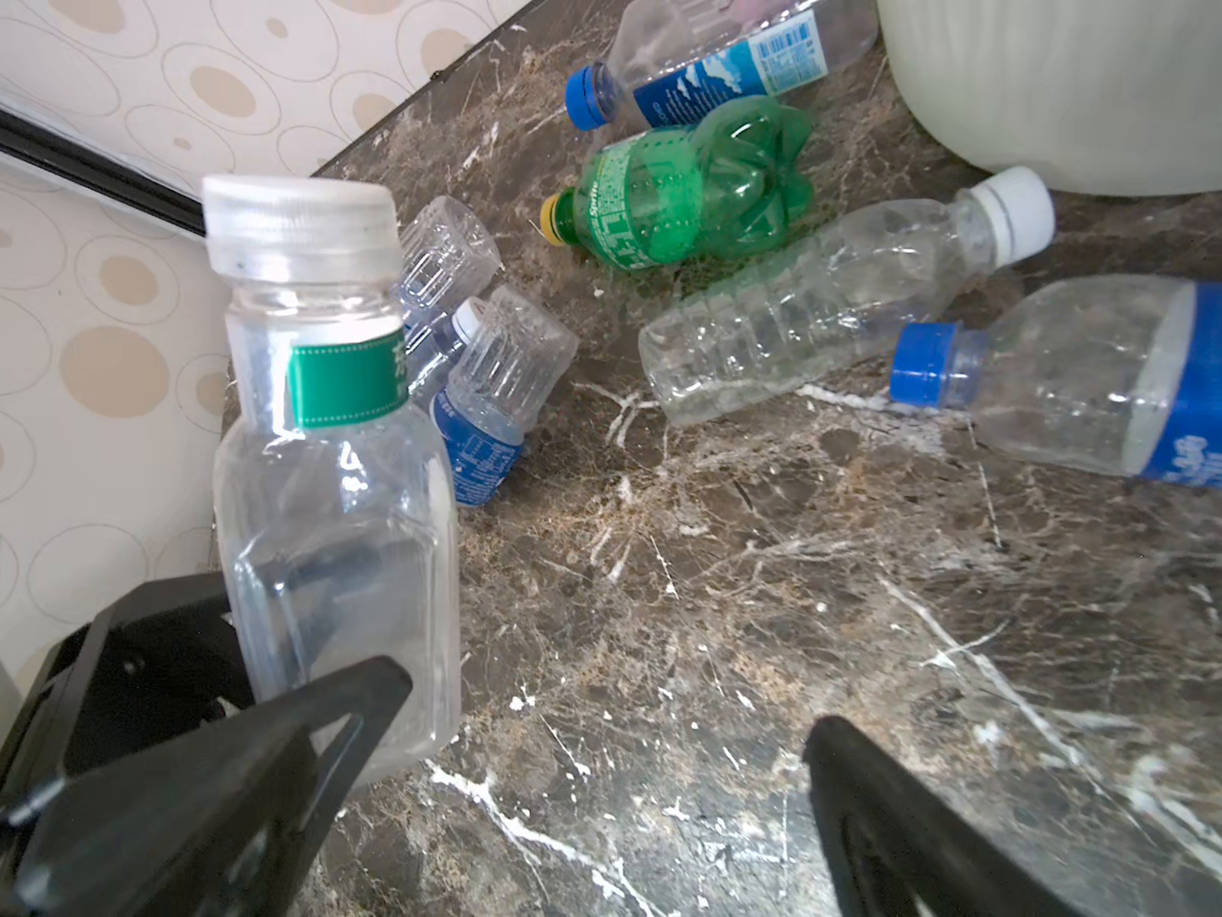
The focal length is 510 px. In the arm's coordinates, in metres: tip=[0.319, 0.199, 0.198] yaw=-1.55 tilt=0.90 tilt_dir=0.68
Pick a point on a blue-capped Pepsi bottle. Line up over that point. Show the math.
Blue-capped Pepsi bottle: pixel (1134, 377)
Where the gripper would land: (797, 636)
Offset right in the image ≈ 0.110 m
Offset up in the image ≈ 0.081 m
Image right, in the arm's axes = (cos(yaw), sin(yaw)) = (cos(-1.55), sin(-1.55)) = (0.021, -1.000)
Image up, in the arm's axes = (-sin(yaw), cos(yaw)) = (1.000, 0.021)
Move = offset right × image right + offset up × image up = 0.110 × (0.021, -1.000) + 0.081 × (1.000, 0.021) = (0.083, -0.108) m
Target = tip + move = (0.319, 0.199) + (0.083, -0.108) = (0.402, 0.091) m
Length of the move = √(0.083² + (-0.108)²) = 0.136 m
Lined up already (within 0.02 m)? 0.136 ≥ 0.02, so no
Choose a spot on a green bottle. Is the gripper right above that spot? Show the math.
Green bottle: pixel (701, 189)
Where the gripper would land: (797, 636)
Offset right in the image ≈ -0.010 m
Offset up in the image ≈ 0.185 m
Image right, in the arm's axes = (cos(yaw), sin(yaw)) = (cos(-1.55), sin(-1.55)) = (0.021, -1.000)
Image up, in the arm's axes = (-sin(yaw), cos(yaw)) = (1.000, 0.021)
Move = offset right × image right + offset up × image up = -0.010 × (0.021, -1.000) + 0.185 × (1.000, 0.021) = (0.185, 0.014) m
Target = tip + move = (0.319, 0.199) + (0.185, 0.014) = (0.504, 0.213) m
Length of the move = √(0.185² + 0.014²) = 0.186 m
Lined up (within 0.02 m)? 0.186 ≥ 0.02, so no
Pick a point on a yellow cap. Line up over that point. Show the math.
Yellow cap: pixel (548, 208)
Where the gripper would land: (797, 636)
Offset right in the image ≈ -0.119 m
Offset up in the image ≈ 0.239 m
Image right, in the arm's axes = (cos(yaw), sin(yaw)) = (cos(-1.55), sin(-1.55)) = (0.021, -1.000)
Image up, in the arm's axes = (-sin(yaw), cos(yaw)) = (1.000, 0.021)
Move = offset right × image right + offset up × image up = -0.119 × (0.021, -1.000) + 0.239 × (1.000, 0.021) = (0.237, 0.124) m
Target = tip + move = (0.319, 0.199) + (0.237, 0.124) = (0.556, 0.323) m
Length of the move = √(0.237² + 0.124²) = 0.267 m
Lined up already (within 0.02 m)? 0.267 ≥ 0.02, so no
